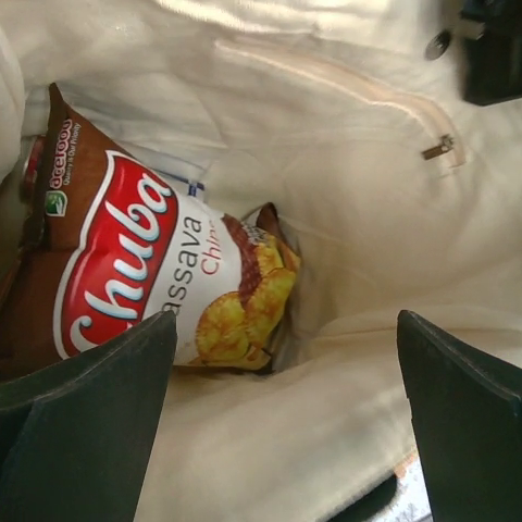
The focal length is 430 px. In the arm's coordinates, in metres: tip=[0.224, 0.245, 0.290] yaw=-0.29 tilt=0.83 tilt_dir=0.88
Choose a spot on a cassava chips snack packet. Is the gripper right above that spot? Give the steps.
Cassava chips snack packet: pixel (148, 283)
Going straight down, the gripper lands at: (202, 268)
Error right in the picture ~ -0.036 m
Error up in the picture ~ -0.006 m
Picture right, in the arm's axes = (cos(yaw), sin(yaw)) = (cos(-0.29), sin(-0.29)) = (0.958, -0.286)
Picture up, in the arm's axes = (-sin(yaw), cos(yaw)) = (0.286, 0.958)
Move = error right * picture right + error up * picture up = -0.036 * (0.958, -0.286) + (-0.006) * (0.286, 0.958) = (-0.036, 0.005) m
New position = tip + move = (0.224, 0.245) + (-0.036, 0.005) = (0.188, 0.250) m
Length of the move = sqrt((-0.036)**2 + 0.005**2) = 0.036 m
Lined up (within 0.02 m)? 0.036 >= 0.02, so no
